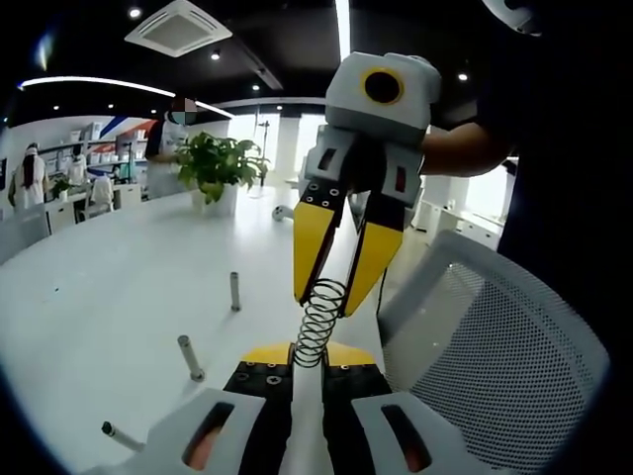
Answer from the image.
farther from camera: the potted plant seen at (219, 163) than the surface at (409, 331)?
=> yes
I'm trying to figure out if the surface at (408, 174) or the surface at (262, 391) is closer to the camera. Which?
=> the surface at (262, 391)
Out of the surface at (414, 173) and the surface at (193, 280), which one is the farther away?
=> the surface at (193, 280)
Need to know the nearer one: the surface at (412, 81) or the surface at (158, 275).
=> the surface at (412, 81)
What is the true 3D distance from the potted plant seen at (219, 163) to the surface at (409, 331)?
=> approx. 73.3 centimetres
In the actual world, the surface at (262, 391) is how far from the surface at (158, 275)?
=> approx. 37.1 centimetres
The surface at (408, 174) is how far from the surface at (193, 280)?
=> approx. 36.0 centimetres
